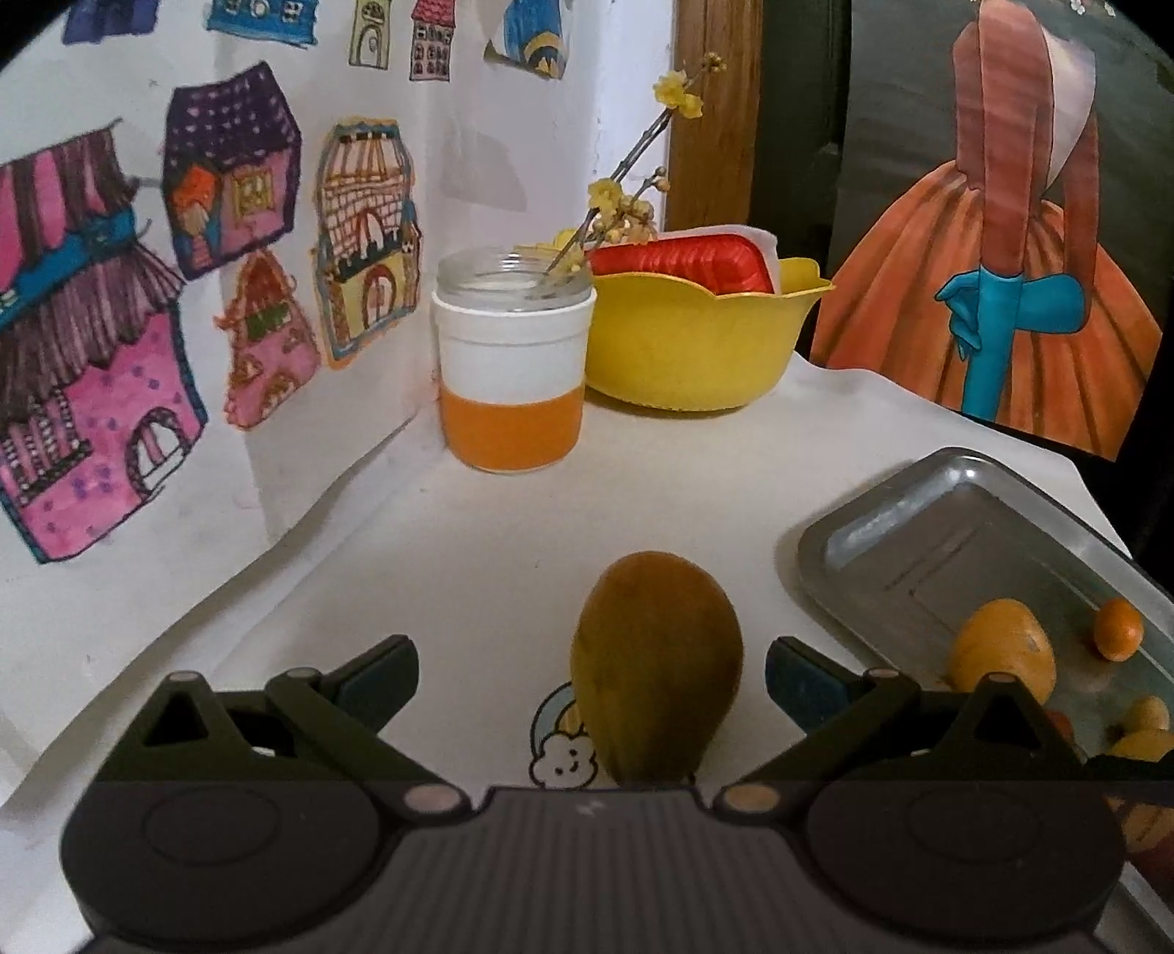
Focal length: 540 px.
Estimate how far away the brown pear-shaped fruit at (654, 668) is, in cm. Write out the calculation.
Physical size ≈ 4.8 cm
Endpoints: (570, 668), (742, 668)
Apparent size = 742 - 570 = 172 px
Distance = focal length * physical size / apparent size = 540 * 4.8 / 172 = 15.1 cm
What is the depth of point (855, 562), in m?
0.240
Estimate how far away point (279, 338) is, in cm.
16.1
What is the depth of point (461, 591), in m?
0.217
